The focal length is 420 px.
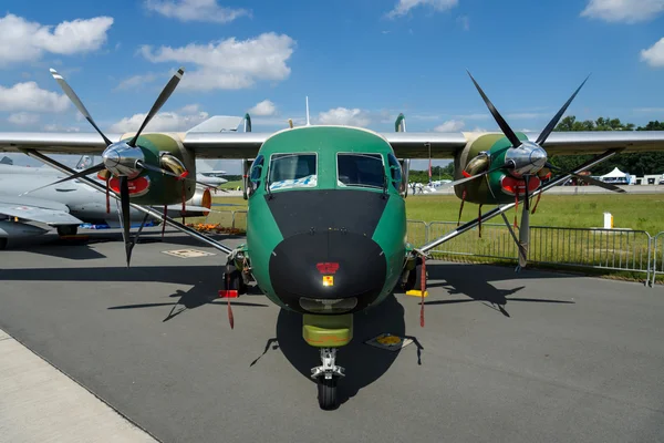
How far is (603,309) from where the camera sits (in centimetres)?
797

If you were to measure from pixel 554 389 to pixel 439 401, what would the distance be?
1403 mm

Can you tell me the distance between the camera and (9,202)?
56.6 feet

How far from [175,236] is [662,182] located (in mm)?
91842

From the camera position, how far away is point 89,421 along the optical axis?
4.12 meters

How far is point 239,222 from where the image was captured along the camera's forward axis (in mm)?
22969

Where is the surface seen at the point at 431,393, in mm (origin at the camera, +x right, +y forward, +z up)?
(1096, 4676, -1904)

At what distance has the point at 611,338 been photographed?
254 inches

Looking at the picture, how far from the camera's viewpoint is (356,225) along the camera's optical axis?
4285 mm

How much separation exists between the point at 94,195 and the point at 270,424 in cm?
1857

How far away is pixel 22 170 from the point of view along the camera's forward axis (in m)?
20.2

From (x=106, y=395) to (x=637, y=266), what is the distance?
12806 millimetres

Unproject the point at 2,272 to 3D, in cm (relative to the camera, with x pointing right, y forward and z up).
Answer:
(-895, 1148, -140)

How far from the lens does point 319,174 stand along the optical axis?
5102 millimetres

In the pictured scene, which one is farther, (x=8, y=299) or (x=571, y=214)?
(x=571, y=214)

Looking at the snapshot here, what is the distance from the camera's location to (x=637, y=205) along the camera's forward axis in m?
34.9

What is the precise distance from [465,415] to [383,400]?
2.75 feet

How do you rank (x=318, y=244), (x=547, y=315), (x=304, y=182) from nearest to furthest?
(x=318, y=244) < (x=304, y=182) < (x=547, y=315)

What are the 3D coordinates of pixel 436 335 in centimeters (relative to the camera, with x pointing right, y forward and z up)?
(164, 662, -178)

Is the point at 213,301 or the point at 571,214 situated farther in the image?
the point at 571,214

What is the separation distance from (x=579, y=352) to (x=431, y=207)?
106 ft

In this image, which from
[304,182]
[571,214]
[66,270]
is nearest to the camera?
[304,182]

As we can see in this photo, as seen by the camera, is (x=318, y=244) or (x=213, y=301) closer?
(x=318, y=244)
